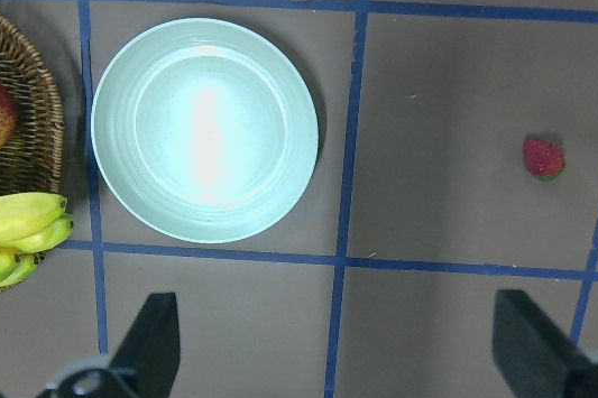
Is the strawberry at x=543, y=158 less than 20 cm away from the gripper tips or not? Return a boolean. false
